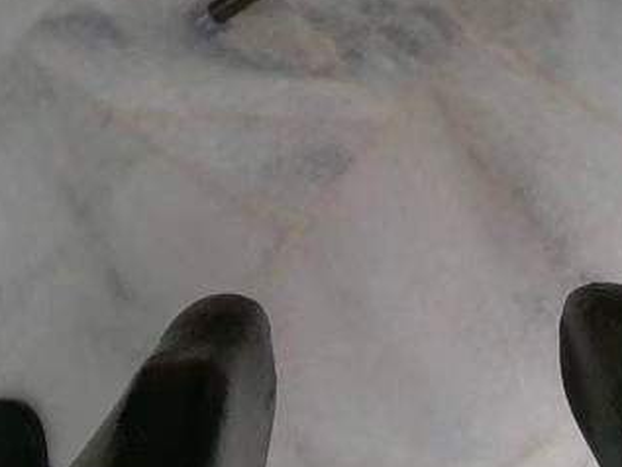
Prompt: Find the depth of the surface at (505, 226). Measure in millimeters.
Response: It's 679 mm away.

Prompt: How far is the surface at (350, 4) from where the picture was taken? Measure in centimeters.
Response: Looks like 73 cm.

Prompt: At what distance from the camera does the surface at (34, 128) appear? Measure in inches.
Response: It's roughly 29 in from the lens.

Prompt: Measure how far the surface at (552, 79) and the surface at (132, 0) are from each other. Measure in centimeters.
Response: About 39 cm apart.

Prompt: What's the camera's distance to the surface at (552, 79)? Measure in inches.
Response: 28 in or so.

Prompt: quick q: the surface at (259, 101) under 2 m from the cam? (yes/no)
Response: yes

